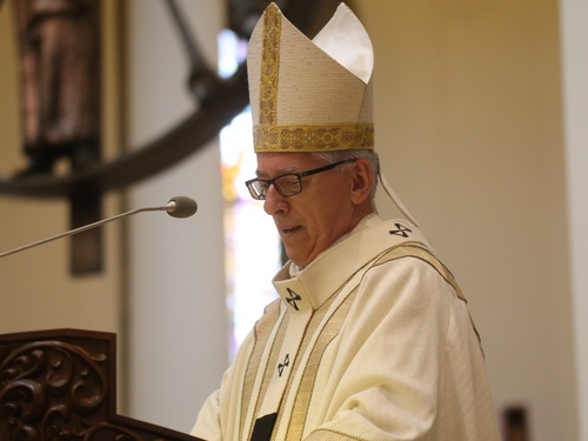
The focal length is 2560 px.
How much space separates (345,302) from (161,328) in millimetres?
9797

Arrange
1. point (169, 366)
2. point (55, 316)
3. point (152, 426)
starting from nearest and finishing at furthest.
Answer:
1. point (152, 426)
2. point (169, 366)
3. point (55, 316)

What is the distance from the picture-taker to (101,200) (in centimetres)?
1419

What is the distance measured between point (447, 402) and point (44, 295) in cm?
1333

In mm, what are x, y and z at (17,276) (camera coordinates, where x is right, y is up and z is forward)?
(-1963, -400, 18138)

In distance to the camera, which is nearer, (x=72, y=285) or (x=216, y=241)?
(x=216, y=241)

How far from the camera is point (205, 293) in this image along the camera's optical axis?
50.2ft

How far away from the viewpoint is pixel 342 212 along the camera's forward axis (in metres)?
5.67

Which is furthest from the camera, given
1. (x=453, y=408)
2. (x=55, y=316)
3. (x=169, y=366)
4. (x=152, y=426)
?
(x=55, y=316)

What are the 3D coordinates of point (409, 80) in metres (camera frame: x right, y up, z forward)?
(0.90, 1.09, 19.87)

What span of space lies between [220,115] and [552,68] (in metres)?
7.74

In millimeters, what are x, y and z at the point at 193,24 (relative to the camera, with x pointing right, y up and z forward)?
(-605, 1182, 15398)

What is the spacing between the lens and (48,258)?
18.3 metres

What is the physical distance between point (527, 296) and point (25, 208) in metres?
4.04

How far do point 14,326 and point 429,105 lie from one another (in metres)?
3.94

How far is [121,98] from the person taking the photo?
61.1 feet

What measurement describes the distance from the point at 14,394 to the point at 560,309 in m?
15.7

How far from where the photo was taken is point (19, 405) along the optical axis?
14.0 feet

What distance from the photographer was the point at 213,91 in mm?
12294

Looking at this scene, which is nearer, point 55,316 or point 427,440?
point 427,440

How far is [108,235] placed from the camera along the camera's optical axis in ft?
59.1

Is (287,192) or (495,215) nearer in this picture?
(287,192)

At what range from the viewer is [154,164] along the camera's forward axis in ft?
43.9
